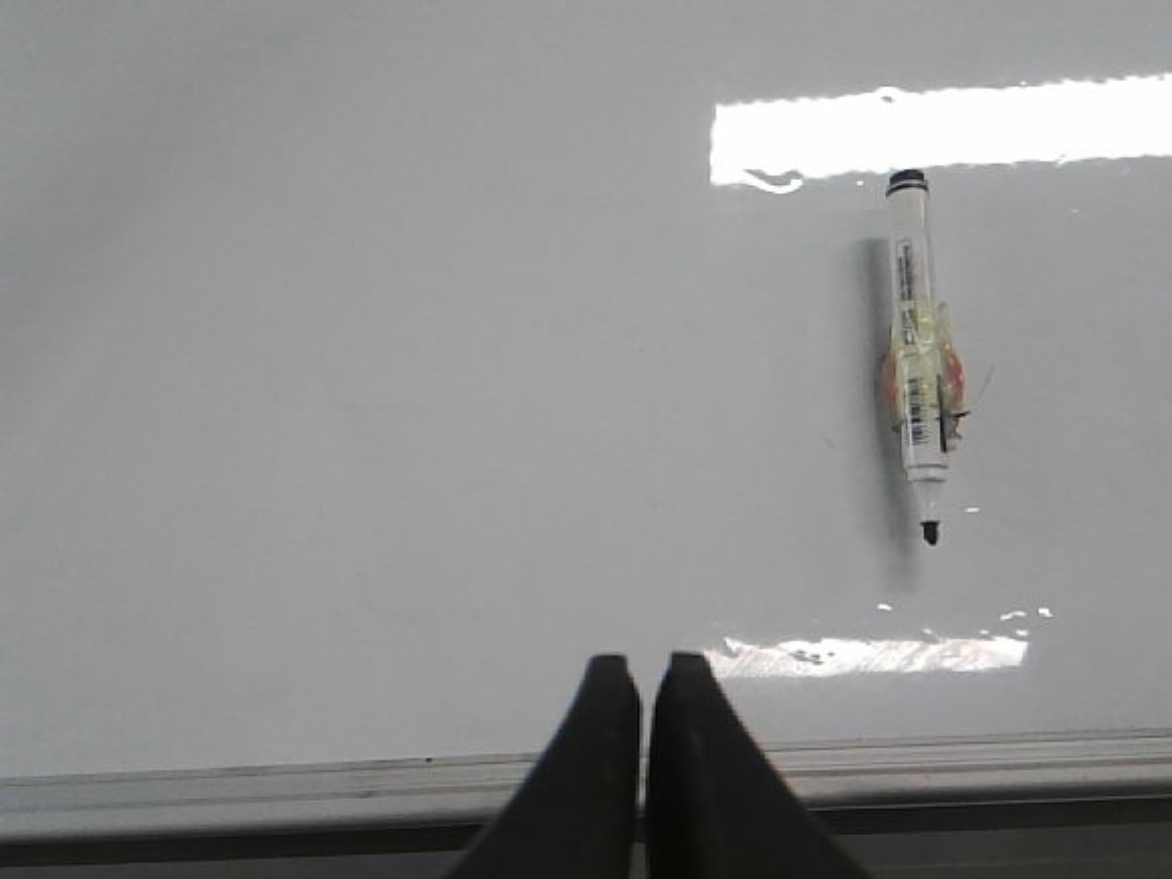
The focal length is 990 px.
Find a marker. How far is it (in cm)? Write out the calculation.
Position in the image: (920, 367)
Endpoints: (887, 186), (943, 485)
Span in the image = √((943 − 887)² + (485 − 186)²) = 304 px
Actual span ≈ 11.4 cm
Distance from the camera = focal length × actual span / span in the image = 990 × 11.4 / 304 = 37.1 cm
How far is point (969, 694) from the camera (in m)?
0.337
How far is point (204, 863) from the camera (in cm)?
31.9
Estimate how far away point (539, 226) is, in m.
0.387
